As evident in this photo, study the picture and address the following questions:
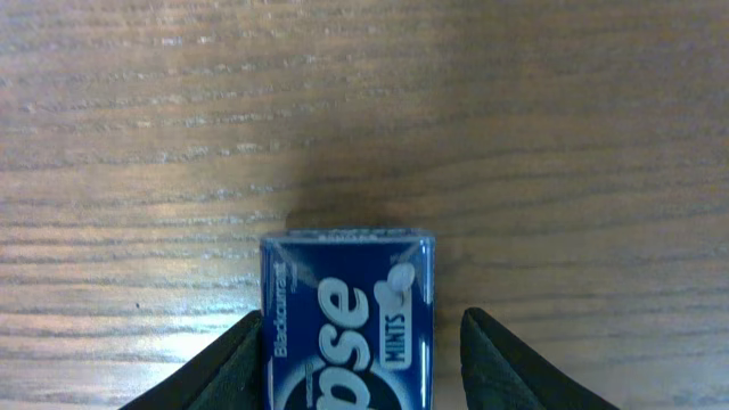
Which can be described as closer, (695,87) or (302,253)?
(302,253)

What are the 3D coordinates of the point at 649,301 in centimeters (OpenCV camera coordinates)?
(8.1, 2.8, 10.3)

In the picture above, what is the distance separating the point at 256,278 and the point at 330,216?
0.027 meters

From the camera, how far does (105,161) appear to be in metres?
0.103

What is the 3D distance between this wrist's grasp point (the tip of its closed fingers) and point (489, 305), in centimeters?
3.7

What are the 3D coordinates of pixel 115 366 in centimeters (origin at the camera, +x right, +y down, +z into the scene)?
(-6.9, 4.6, 10.3)

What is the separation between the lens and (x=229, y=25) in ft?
0.337

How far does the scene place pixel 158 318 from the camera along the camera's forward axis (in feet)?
0.337

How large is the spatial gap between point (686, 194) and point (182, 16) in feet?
0.492

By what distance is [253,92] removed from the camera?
0.337ft

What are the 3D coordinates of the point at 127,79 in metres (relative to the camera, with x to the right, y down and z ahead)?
(-0.066, -0.035, 0.103)

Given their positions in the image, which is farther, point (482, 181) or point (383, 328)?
point (482, 181)

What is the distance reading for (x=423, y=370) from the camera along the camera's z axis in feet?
0.263

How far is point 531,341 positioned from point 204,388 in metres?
0.085

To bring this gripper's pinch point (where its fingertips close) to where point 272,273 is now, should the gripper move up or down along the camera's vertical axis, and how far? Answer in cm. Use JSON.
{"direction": "up", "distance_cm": 1.9}

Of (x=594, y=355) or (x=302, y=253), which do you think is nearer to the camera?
(x=302, y=253)

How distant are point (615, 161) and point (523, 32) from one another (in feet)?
0.146

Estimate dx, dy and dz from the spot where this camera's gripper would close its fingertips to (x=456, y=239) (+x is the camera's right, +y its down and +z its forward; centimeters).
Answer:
(2.7, -2.5, 0.8)

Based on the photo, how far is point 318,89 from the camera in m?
0.103

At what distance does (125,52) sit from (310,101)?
0.176 feet

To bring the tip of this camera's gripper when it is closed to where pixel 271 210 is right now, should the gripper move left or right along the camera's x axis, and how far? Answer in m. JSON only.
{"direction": "left", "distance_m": 0.025}

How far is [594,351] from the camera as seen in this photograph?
0.337 feet

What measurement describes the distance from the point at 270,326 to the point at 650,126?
4.50 inches

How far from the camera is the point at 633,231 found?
103 millimetres

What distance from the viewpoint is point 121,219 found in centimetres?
10.3
